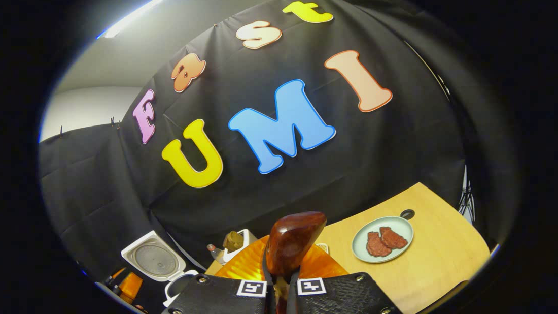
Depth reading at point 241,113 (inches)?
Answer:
25.3 in or so.
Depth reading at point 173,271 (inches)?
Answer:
17.7 in or so.
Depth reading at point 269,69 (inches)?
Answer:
23.1 in or so.
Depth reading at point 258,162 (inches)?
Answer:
26.2 in or so.
